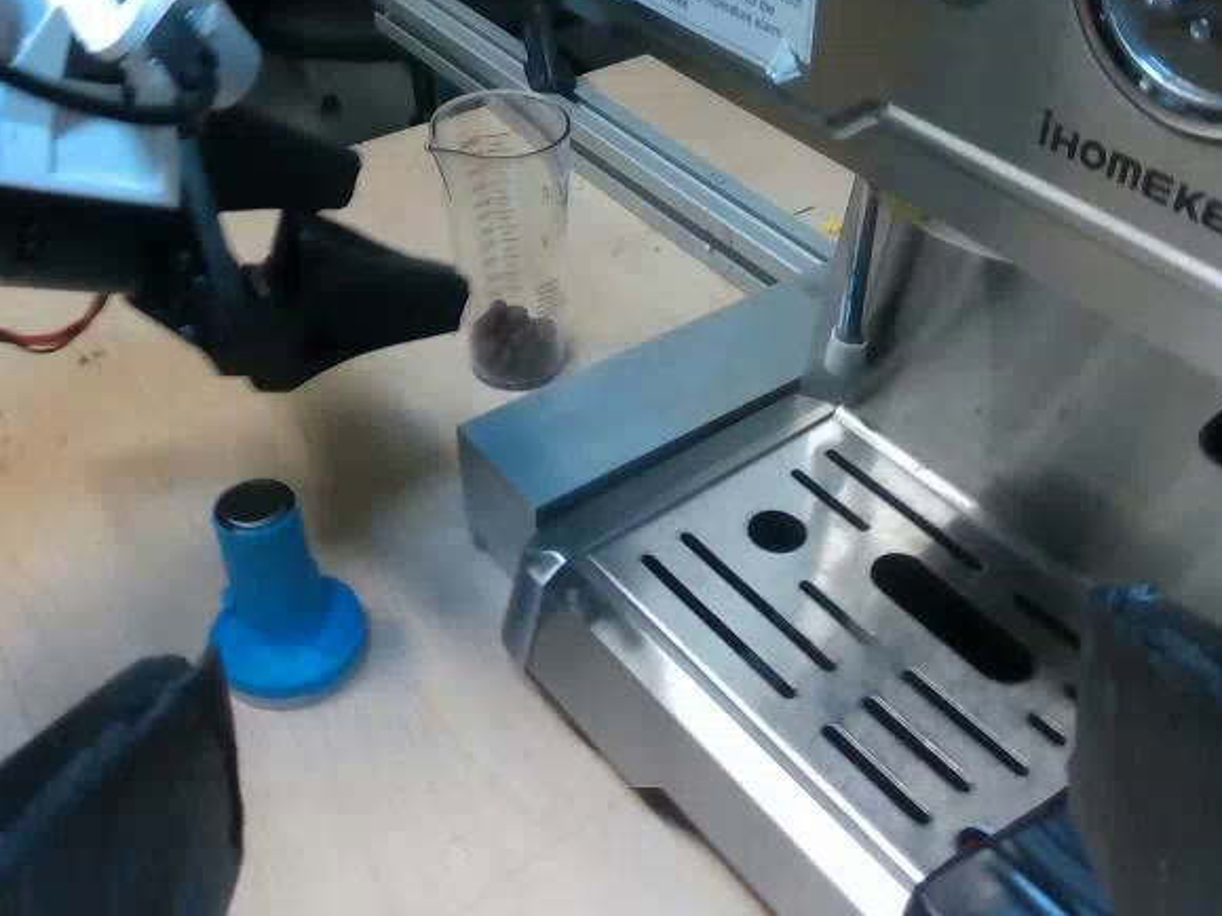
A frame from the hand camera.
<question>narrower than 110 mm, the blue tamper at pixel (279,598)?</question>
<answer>yes</answer>
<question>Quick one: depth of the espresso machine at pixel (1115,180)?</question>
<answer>189 mm</answer>
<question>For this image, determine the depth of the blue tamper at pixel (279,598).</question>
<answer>404 mm</answer>
